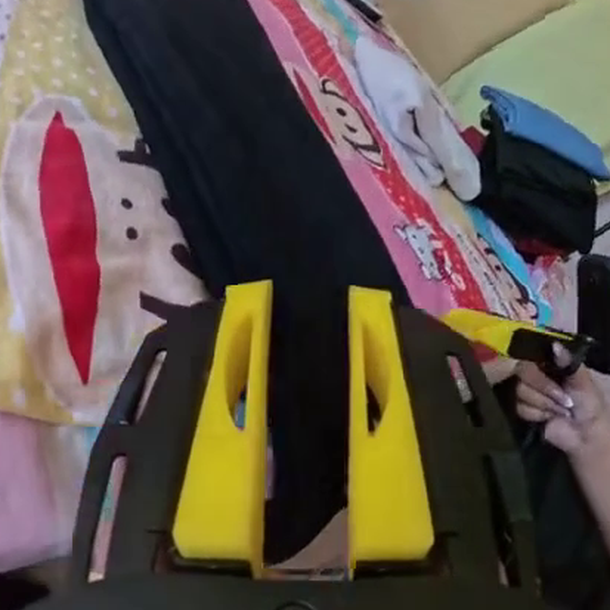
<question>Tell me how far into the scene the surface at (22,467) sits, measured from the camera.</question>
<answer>Roughly 14.1 cm.</answer>
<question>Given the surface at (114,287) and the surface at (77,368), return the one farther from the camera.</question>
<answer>The surface at (114,287).</answer>
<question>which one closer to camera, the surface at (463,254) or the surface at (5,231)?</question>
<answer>The surface at (5,231).</answer>
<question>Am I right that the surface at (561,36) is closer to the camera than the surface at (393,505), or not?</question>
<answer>No.</answer>
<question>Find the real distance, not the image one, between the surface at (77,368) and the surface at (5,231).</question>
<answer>Roughly 7.8 cm.</answer>
